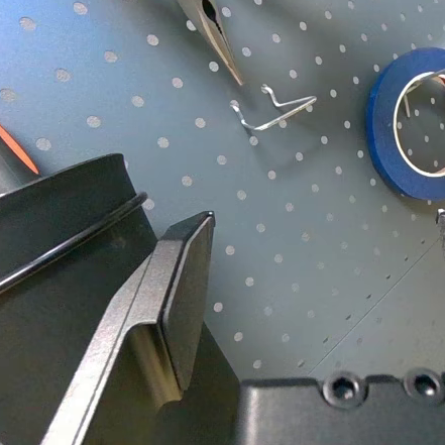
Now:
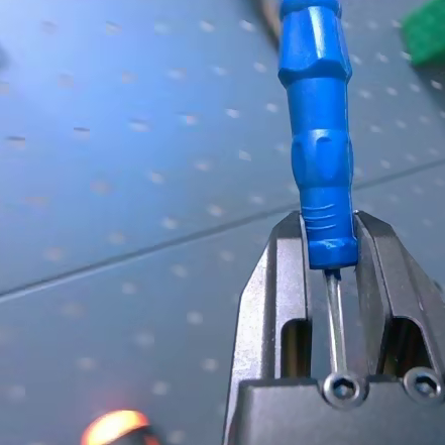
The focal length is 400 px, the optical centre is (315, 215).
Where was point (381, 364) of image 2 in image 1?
on the gripper
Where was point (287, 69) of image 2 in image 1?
out of view
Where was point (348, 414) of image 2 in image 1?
on the gripper
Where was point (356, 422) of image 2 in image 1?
on the gripper
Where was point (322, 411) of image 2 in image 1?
on the gripper
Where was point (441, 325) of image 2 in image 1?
on the gripper
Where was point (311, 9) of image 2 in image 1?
out of view
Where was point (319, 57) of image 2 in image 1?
out of view
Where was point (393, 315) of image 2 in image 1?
on the gripper
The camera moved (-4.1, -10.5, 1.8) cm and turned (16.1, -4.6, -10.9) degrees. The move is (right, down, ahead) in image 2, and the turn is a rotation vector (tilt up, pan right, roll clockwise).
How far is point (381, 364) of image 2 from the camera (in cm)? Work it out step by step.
Same point in image 1: it moves with the camera, so can't triangulate
Depth by eye ≈ 9.1 cm
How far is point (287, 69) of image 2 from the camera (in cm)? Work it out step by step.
Same point in image 1: out of view, so can't triangulate
Depth by eye ≈ 11.4 cm
